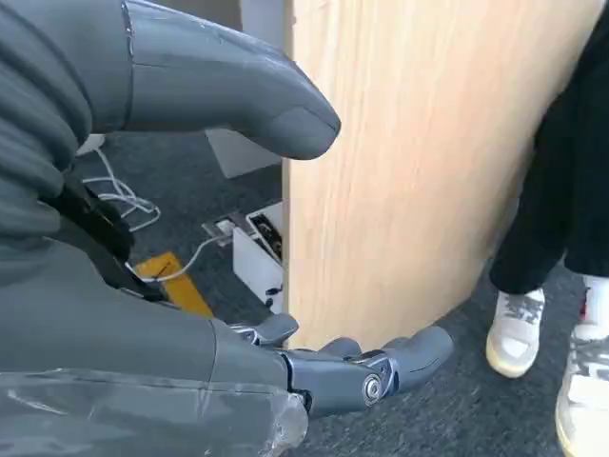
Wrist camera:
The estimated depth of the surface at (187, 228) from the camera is 44.6 in.
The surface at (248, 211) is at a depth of 47.6 in.
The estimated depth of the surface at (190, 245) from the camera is 42.8 in.
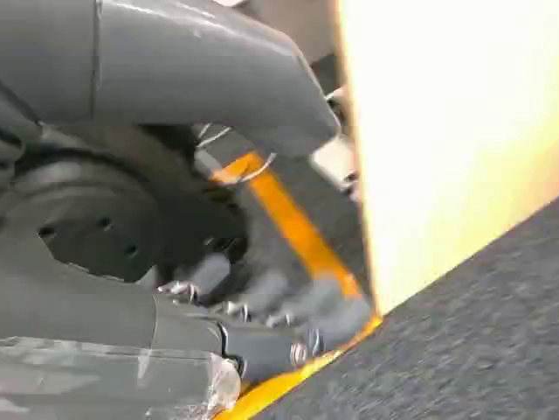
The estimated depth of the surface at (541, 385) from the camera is 21.5 in.
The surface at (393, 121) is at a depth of 13.7 in.
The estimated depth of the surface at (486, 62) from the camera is 14.3 in.
